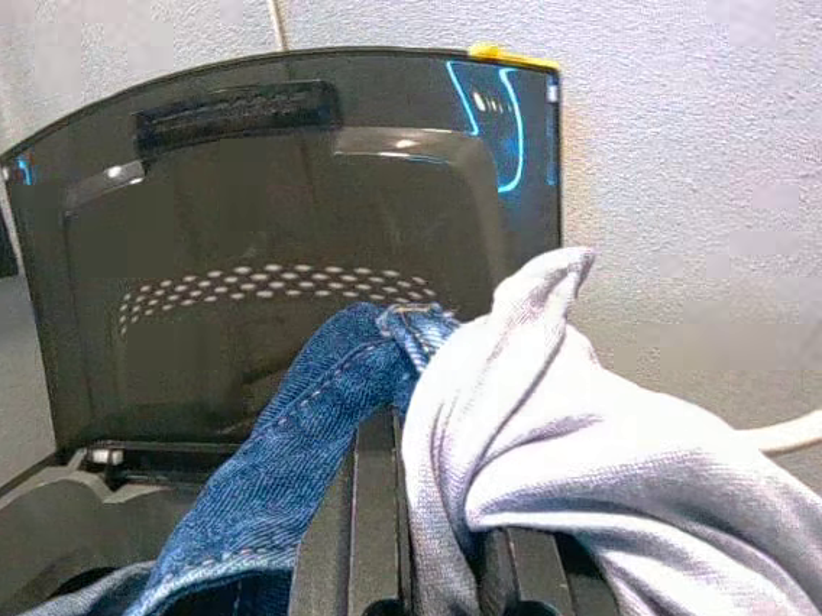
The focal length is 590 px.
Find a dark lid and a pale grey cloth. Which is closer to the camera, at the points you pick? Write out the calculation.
Dark lid: at (206, 210), depth ≈ 43.1 cm
Pale grey cloth: at (527, 437), depth ≈ 7.9 cm
Compare the depths: 7.9 < 43.1
Closer: pale grey cloth
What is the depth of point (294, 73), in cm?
38.4
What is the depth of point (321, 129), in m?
0.388
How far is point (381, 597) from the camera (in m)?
0.066
